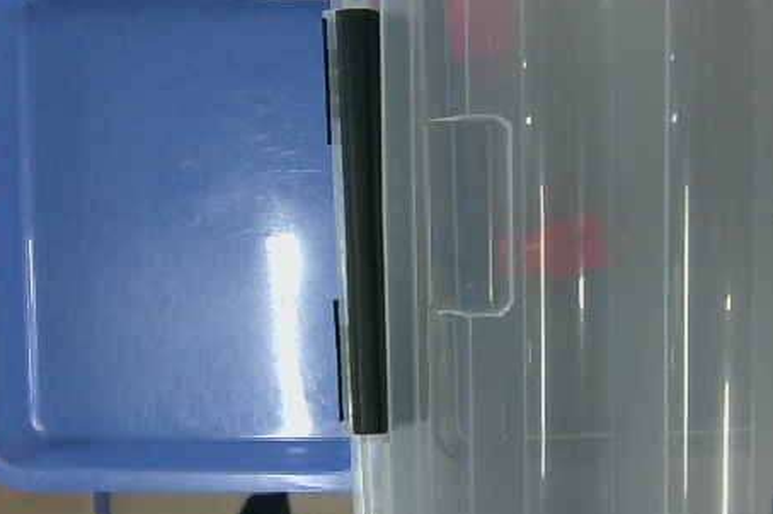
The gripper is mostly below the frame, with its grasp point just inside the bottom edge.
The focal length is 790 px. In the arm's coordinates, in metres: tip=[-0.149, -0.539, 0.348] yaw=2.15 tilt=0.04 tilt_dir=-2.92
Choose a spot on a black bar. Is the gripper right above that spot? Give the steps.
Black bar: at (360, 223)
Where the gripper would land: (488, 269)
Gap right in the picture ≈ -0.058 m
Gap up in the picture ≈ 0.044 m
Picture right, in the arm's axes = (cos(yaw), sin(yaw)) = (cos(2.15), sin(2.15)) = (-0.547, 0.837)
Picture up, in the arm's axes = (-sin(yaw), cos(yaw)) = (-0.837, -0.547)
Move = gap right × picture right + gap up × picture up = -0.058 × (-0.547, 0.837) + 0.044 × (-0.837, -0.547) = (-0.005, -0.073) m
Target = tip + move = (-0.149, -0.539) + (-0.005, -0.073) = (-0.154, -0.612) m
Distance to move = √((-0.005)² + (-0.073)²) = 0.073 m
Lined up (within 0.02 m)? 0.073 ≥ 0.02, so no
